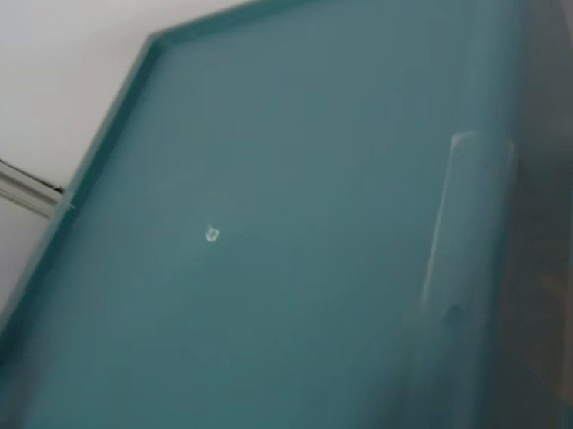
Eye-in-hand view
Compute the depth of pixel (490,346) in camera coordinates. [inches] approx. 3.7 in
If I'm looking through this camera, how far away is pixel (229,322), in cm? approx. 15.4 cm
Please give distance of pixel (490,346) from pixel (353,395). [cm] approx. 3.4 cm
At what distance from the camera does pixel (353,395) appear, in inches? approx. 4.5 in
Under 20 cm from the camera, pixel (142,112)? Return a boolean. false
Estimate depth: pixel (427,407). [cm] approx. 8.9 cm
